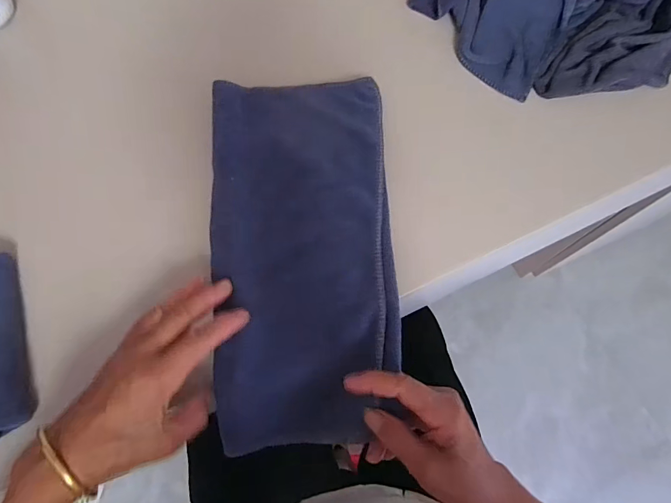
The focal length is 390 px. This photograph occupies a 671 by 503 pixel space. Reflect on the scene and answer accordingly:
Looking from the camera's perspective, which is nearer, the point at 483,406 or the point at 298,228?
the point at 298,228

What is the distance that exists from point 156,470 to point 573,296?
1.217m

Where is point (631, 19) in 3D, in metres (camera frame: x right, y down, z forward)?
(0.317, -0.248, 0.419)

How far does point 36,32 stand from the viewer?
1.722 ft

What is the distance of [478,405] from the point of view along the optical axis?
0.993 m

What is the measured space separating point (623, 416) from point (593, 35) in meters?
0.976

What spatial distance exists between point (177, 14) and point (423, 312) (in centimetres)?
56.7

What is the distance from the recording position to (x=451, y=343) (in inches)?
40.62

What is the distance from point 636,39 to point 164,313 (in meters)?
0.533

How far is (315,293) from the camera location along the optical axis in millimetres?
341

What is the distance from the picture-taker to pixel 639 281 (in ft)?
3.690

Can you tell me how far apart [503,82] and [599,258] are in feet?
3.014

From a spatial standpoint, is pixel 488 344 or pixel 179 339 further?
pixel 488 344

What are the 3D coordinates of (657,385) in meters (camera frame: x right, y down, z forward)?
(0.831, 0.346, 1.010)

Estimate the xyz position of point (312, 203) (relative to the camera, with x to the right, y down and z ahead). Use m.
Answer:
(-0.021, -0.044, 0.358)

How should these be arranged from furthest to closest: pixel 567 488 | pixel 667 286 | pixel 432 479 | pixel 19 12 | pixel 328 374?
pixel 667 286
pixel 567 488
pixel 19 12
pixel 328 374
pixel 432 479

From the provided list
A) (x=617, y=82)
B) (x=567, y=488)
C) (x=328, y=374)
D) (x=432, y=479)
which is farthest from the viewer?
(x=567, y=488)

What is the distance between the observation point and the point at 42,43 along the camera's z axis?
531 mm

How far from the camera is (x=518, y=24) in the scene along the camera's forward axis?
0.425 metres

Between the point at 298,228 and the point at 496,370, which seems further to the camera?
the point at 496,370

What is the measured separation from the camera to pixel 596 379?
1.018m

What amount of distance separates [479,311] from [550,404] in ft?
0.931

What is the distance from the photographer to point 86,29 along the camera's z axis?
53.7cm
